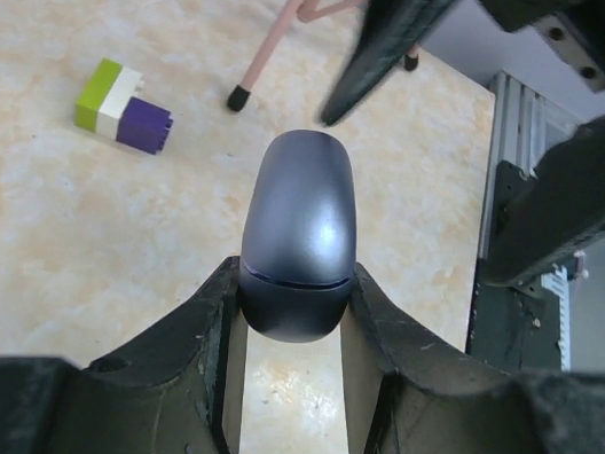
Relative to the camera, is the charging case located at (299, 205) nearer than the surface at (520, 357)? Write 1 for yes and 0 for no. 1
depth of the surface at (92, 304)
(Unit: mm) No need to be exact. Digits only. 382
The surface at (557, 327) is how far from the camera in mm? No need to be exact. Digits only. 571
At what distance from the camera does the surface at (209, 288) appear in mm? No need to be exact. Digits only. 117
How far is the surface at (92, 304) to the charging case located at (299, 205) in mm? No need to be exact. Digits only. 321
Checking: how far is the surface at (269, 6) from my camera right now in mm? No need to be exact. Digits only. 652
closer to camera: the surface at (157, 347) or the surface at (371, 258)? surface at (157, 347)
